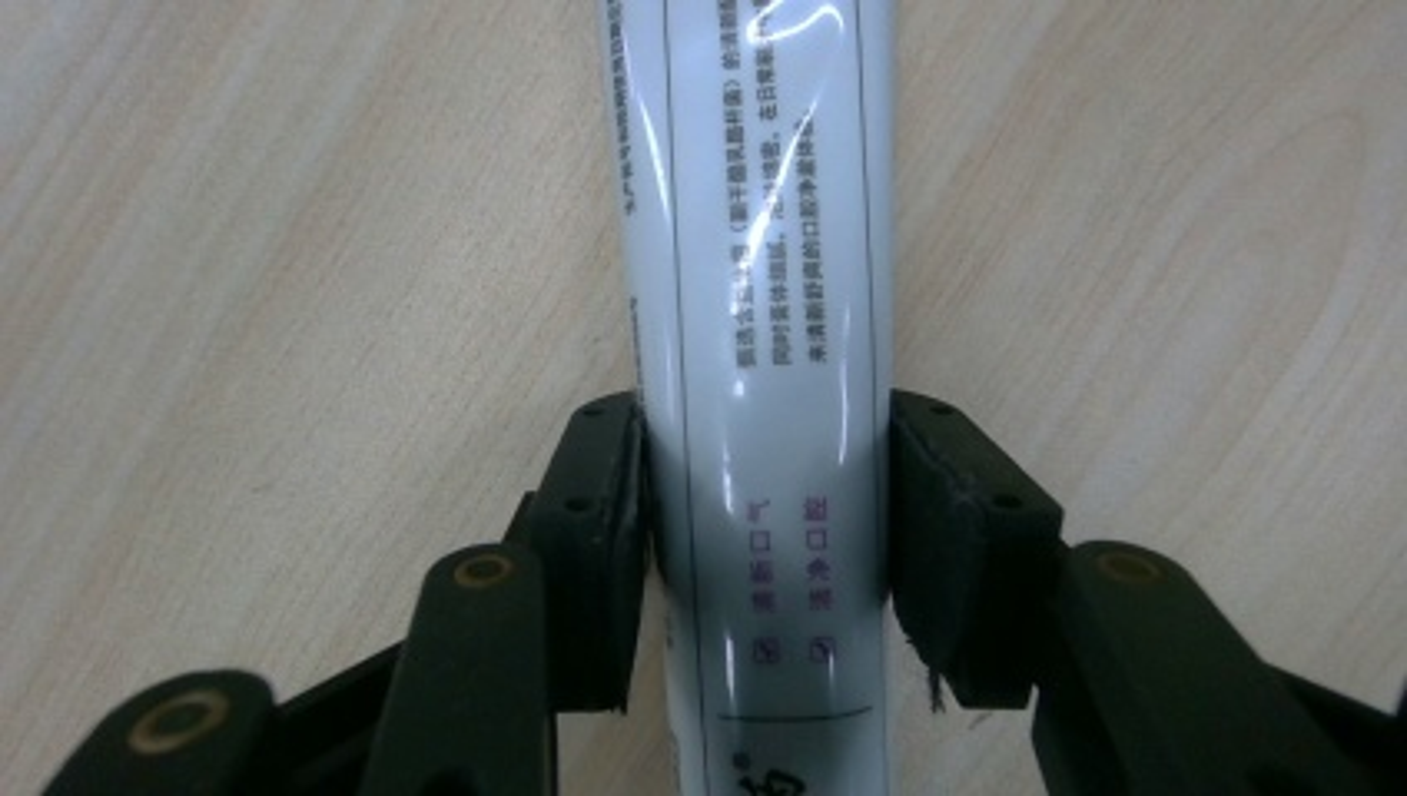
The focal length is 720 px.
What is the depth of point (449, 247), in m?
0.109
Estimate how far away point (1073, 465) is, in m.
0.115
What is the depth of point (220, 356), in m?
0.109
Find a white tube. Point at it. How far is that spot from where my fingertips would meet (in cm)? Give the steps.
Where the fingertips would meet: pixel (765, 446), depth ≈ 11.4 cm
White tube: pixel (748, 91), depth ≈ 7.4 cm
Ahead = object depth − fingertip depth = 7.4 − 11.4 = -4.0 cm
Right of the fingertips ≈ -0.5 cm
Down from the fingertips ≈ -3.9 cm
Straight-line distance = √(ahead² + right² + down²) = √((-4.0)² + (-0.5)² + (-3.9)²) = 5.6 cm
